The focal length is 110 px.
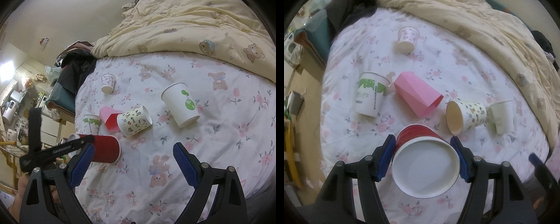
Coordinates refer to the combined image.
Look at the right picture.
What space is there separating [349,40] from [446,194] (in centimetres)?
58.0

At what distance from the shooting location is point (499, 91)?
26.8cm

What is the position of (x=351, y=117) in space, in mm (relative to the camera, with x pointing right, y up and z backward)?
(-169, -17, -212)

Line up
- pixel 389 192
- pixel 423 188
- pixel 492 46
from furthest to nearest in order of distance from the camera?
pixel 492 46
pixel 389 192
pixel 423 188

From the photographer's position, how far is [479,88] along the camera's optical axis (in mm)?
277

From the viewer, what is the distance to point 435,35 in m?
0.334

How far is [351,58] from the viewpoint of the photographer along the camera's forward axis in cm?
26.0

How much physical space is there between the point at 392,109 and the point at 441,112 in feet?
0.367

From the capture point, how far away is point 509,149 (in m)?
0.219

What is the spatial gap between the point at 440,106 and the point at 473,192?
21.1 centimetres

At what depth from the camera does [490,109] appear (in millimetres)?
258

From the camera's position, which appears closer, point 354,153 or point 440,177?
point 440,177

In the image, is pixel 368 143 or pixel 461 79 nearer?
pixel 368 143

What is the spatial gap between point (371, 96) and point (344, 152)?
0.496 ft

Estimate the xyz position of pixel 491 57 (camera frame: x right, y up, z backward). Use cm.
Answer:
(26.3, 20.3, -30.9)

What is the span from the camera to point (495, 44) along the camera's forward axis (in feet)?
0.872

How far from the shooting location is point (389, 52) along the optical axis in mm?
280

